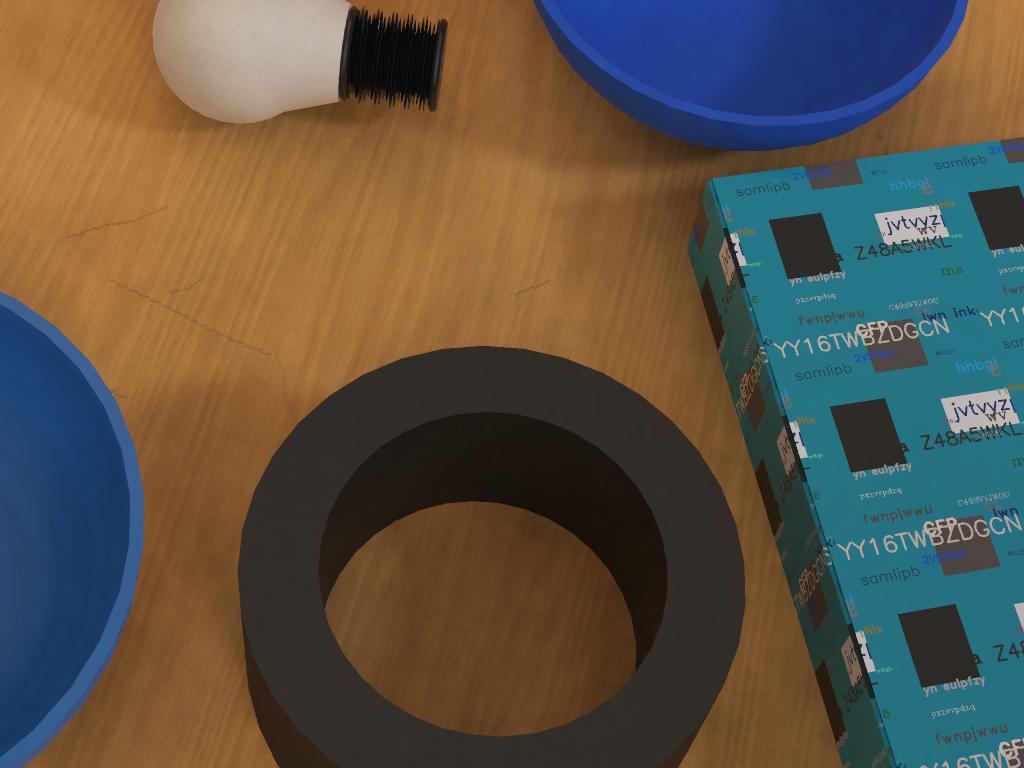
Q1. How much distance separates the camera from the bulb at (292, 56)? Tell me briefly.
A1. The camera is 49.3 centimeters from the bulb at (292, 56).

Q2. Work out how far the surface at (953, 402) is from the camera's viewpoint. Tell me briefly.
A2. Around 46.2 centimeters.

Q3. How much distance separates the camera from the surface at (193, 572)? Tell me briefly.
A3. Depth: 46.0 centimeters.

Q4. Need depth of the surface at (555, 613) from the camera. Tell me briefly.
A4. Close to 46.3 centimeters.

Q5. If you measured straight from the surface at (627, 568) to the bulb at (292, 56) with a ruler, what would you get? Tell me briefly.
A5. The distance is about 15.8 centimeters.

